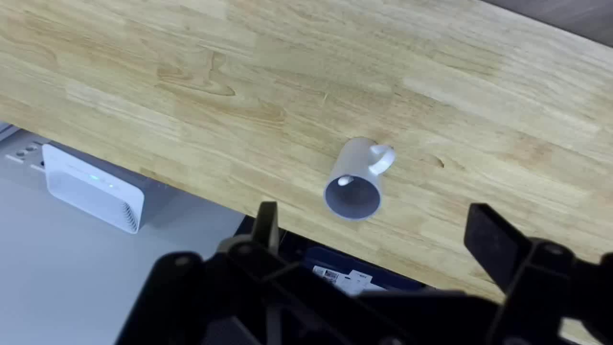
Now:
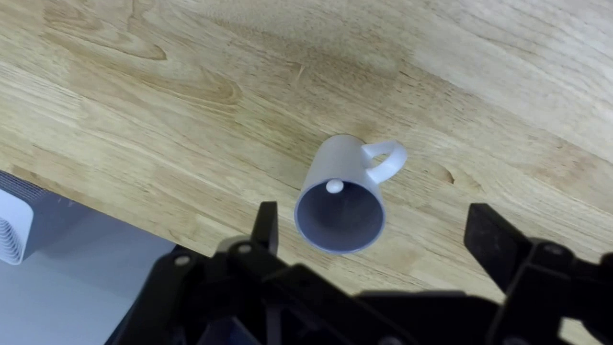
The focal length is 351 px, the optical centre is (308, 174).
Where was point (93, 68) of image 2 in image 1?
[189, 103]
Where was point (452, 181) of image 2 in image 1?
[442, 165]
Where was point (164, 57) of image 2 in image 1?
[233, 94]
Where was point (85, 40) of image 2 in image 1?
[182, 86]
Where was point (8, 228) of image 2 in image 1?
[127, 207]
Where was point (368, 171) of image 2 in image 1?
[369, 167]
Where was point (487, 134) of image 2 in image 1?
[464, 131]
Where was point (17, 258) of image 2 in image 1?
[135, 229]
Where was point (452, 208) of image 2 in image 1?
[445, 184]
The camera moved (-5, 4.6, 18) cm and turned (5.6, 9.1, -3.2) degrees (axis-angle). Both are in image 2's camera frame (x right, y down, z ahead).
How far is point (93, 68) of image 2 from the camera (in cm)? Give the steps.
In image 1: (189, 103)
Lens distortion: small
Without the rotation = (189, 103) rotated by (-5.6, -9.1, 3.2) degrees = (129, 126)
Parallax in y = 126 − 68 = 58 px
Pixels from centre = 126 − 174 = -48 px
Depth = (focal length × move down − pixels from centre × move ahead) / parallax = (351 × 4.6 − (-48) × 18) / 58 = (1614.6 − (-864)) / 58 = 2478.6 / 58 = 42.7 cm
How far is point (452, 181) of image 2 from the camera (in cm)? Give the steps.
In image 1: (442, 165)
Lens distortion: small
Without the rotation = (442, 165) rotated by (-5.6, -9.1, 3.2) degrees = (381, 205)
Parallax in x = 381 − 452 = -71 px
Pixels from centre = 381 − 308 = 73 px
Depth = (focal length × move right − pixels from centre × move ahead) / parallax = (351 × (-5) − 73 × 18) / (-71) = (-1755 − 1314) / (-71) = -3069 / (-71) = 43.2 cm
